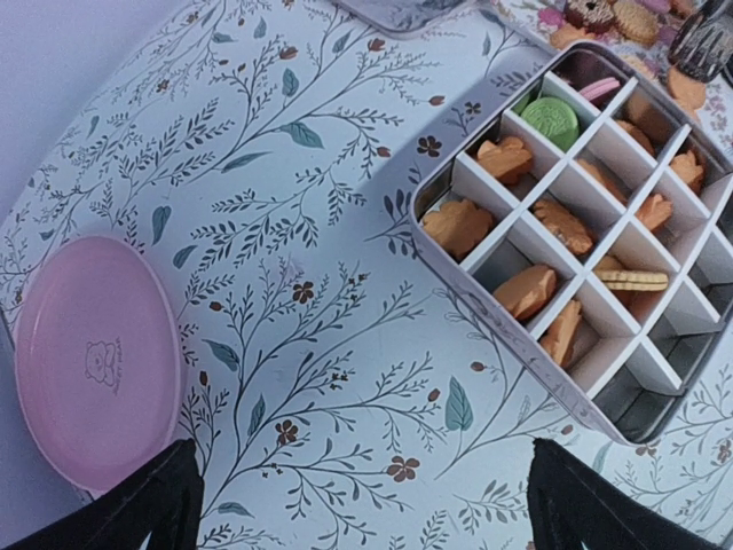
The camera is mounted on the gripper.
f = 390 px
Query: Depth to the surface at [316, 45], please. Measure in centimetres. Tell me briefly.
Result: 28.6 centimeters from the camera.
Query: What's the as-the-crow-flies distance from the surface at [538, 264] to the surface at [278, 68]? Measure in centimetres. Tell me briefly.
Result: roughly 24.7 centimeters
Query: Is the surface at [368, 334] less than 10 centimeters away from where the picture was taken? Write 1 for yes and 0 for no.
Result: 0
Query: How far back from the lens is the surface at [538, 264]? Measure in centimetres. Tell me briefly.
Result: The camera is 20.4 centimeters from the surface at [538, 264].
